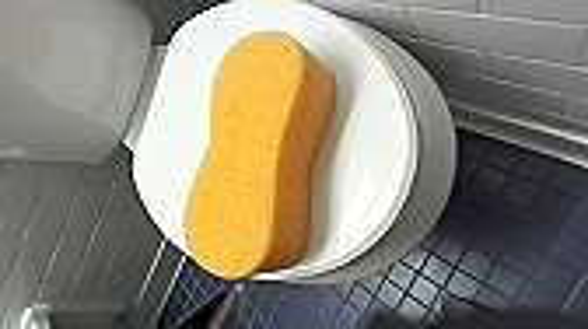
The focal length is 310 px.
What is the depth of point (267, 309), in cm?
87.4
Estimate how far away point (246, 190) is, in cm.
27.6
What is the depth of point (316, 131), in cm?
29.4
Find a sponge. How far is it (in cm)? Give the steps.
Position in the image: (246, 204)
Edges: (236, 276), (284, 32)
Apparent size = sqrt((284 - 236)^2 + (276 - 32)^2) = 249 px
Actual size: about 22.3 cm
Distance = focal length * actual size / apparent size = 310 * 22.3 / 249 = 27.8 cm
